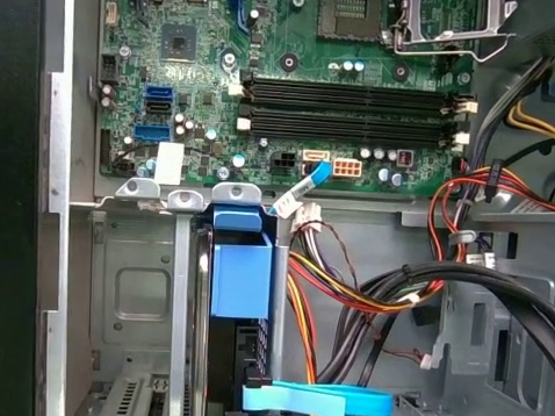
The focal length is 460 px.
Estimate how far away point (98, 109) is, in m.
0.288
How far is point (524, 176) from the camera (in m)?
0.324
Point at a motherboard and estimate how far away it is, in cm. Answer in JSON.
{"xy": [273, 72], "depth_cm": 29.6}
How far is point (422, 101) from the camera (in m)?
0.298
